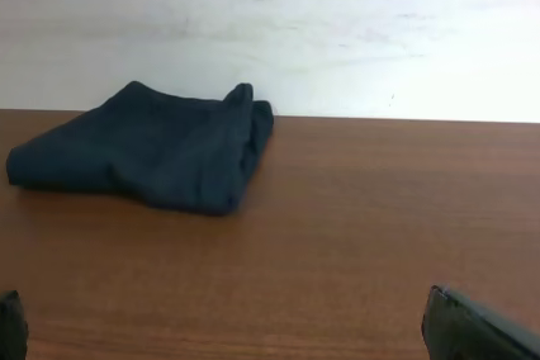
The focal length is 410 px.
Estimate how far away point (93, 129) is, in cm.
51.2
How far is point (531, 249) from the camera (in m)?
0.359
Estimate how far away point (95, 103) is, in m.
0.668
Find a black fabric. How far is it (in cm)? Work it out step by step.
Pixel: (160, 148)
Edges: (25, 144), (263, 149)
Span in the image = √((263 - 25)² + (149 - 144)²) = 238 px
True span ≈ 27.7 cm
Distance = focal length × true span / span in the image = 410 × 27.7 / 238 = 47.7 cm
